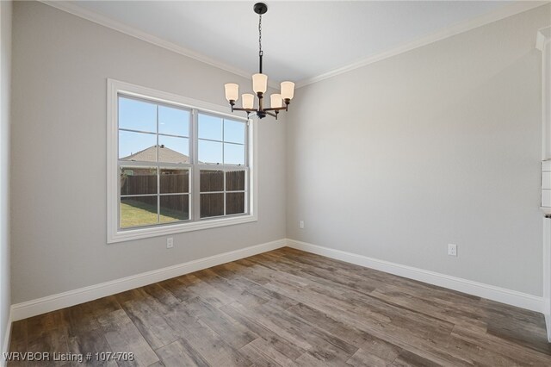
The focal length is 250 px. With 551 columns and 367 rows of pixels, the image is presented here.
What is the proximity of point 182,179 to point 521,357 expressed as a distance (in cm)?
361

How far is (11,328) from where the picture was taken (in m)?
2.01

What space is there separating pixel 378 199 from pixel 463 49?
75.5 inches

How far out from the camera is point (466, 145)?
2699 millimetres

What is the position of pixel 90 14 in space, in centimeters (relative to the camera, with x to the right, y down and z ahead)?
(-185, -169, 248)

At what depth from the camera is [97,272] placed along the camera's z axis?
2.56 m

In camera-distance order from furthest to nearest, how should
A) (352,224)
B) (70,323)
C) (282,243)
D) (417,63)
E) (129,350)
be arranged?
(282,243)
(352,224)
(417,63)
(70,323)
(129,350)

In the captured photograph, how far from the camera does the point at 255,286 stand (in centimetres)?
287

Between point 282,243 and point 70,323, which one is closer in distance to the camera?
point 70,323

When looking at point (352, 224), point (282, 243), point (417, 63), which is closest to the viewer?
point (417, 63)

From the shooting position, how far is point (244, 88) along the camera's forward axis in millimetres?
3887

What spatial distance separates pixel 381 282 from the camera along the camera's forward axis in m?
2.99

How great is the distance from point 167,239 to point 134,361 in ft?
5.05

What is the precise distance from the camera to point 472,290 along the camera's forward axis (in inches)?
104

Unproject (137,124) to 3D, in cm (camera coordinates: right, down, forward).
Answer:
(-165, -70, 296)

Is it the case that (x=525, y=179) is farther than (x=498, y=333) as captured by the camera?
Yes

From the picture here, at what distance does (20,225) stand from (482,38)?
15.6 ft

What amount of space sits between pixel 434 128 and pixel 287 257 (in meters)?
2.66

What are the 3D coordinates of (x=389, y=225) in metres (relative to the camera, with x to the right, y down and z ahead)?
(1.51, 0.55, 3.28)

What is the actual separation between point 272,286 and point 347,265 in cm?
126

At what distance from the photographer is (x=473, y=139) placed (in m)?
2.66

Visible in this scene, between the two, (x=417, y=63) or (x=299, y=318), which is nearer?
(x=299, y=318)

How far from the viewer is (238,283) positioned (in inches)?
115
